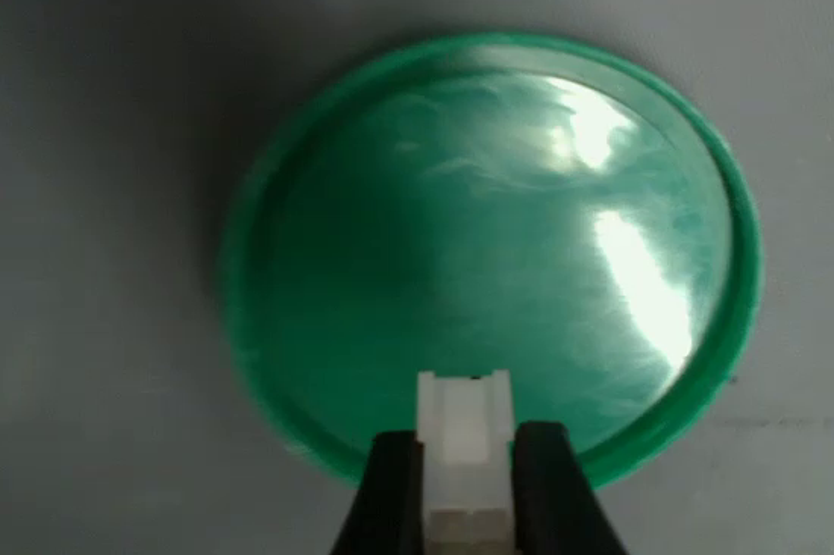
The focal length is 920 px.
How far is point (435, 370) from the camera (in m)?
0.15
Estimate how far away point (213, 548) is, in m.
0.17
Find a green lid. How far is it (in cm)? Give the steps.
Location: (490, 202)
Edge pixels: (222, 252), (760, 262)
Apparent span = √((760 − 222)² + (262 − 252)²) = 538 px
Real span ≈ 8.5 cm
Depth = focal length × real span / apparent span = 920 × 8.5 / 538 = 14.5 cm
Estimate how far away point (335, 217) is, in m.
0.14
